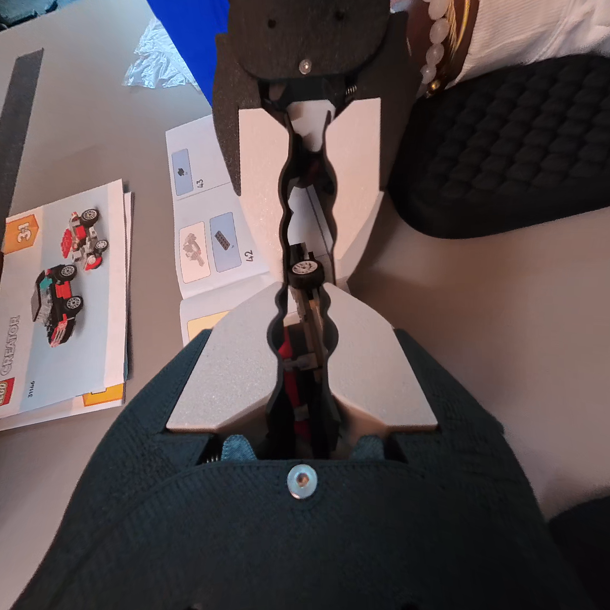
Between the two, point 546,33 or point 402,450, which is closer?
point 402,450

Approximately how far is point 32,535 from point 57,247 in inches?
8.81

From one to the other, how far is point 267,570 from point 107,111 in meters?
0.430

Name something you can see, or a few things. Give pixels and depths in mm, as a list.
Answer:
- plastic bag (155,62): 309 mm
- partly built lego car (298,369): 133 mm
- closed booklet (66,297): 222 mm
- open instruction booklet (211,231): 219 mm
- black cushion (495,148): 177 mm

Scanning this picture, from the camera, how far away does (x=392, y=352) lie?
84mm

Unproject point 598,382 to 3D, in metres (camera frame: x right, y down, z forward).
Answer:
(0.165, 0.043, 0.144)

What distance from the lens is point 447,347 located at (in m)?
0.162

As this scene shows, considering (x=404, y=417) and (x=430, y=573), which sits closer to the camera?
(x=430, y=573)

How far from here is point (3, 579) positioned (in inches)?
6.37

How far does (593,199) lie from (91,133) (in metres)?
0.459

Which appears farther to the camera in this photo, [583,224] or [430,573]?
[583,224]

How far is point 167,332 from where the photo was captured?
0.198 metres

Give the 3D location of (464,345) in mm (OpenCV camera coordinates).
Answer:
(100, 26, 161)

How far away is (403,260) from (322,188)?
0.090 m

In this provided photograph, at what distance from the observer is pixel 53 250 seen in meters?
0.240

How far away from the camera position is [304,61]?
0.117 meters

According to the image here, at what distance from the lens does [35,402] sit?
19.3 centimetres

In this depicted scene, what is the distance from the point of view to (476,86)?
19.5 cm
